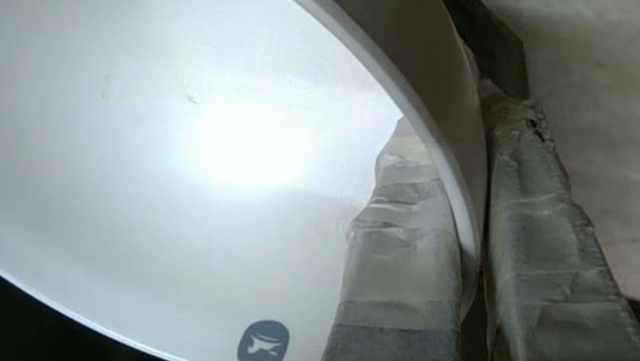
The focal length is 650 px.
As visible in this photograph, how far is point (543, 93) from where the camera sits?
0.664 meters

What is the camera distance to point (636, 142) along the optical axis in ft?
2.126

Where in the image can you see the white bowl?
[98, 86]

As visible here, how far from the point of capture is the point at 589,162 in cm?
68.3

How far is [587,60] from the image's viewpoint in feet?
2.062

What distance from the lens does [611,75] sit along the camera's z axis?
2.047ft

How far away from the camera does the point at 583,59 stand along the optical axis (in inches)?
24.74
